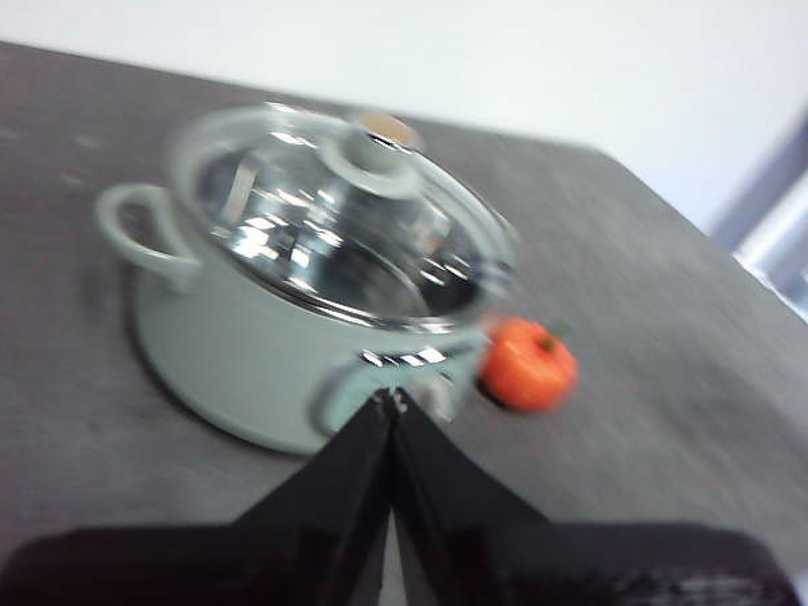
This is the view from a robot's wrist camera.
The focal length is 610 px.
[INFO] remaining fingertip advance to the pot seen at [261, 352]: 18.9 centimetres
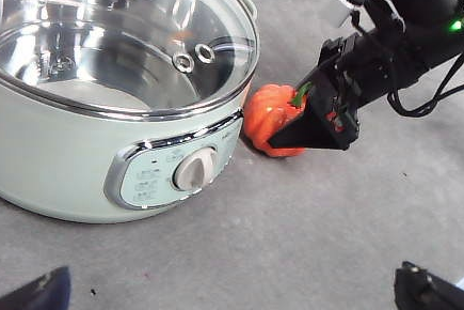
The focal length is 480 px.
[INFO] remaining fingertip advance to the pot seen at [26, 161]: 20.6 centimetres
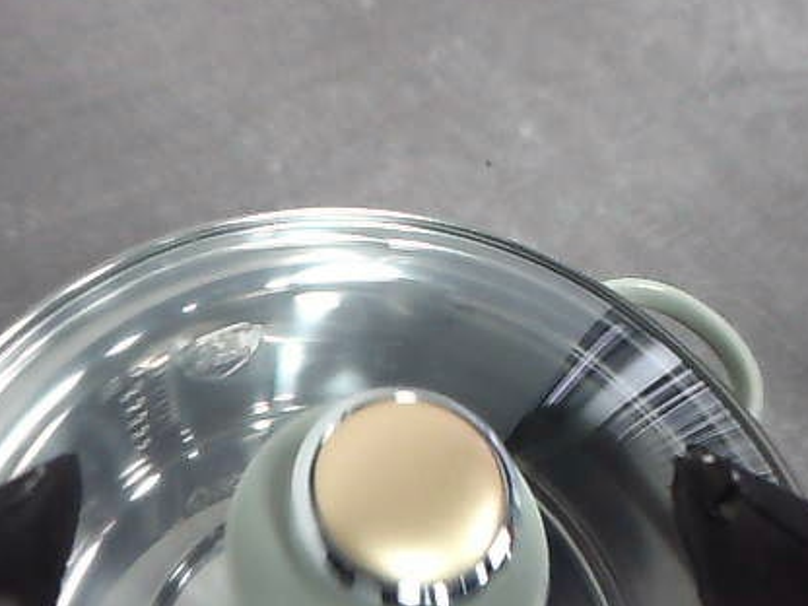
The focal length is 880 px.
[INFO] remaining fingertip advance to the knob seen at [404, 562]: 2.7 centimetres
